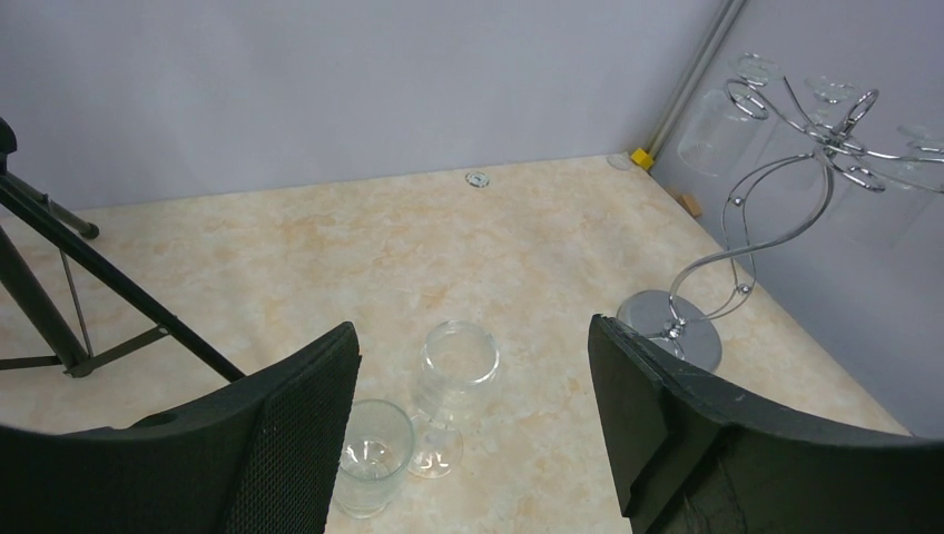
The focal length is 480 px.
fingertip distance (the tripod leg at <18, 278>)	15.7 in
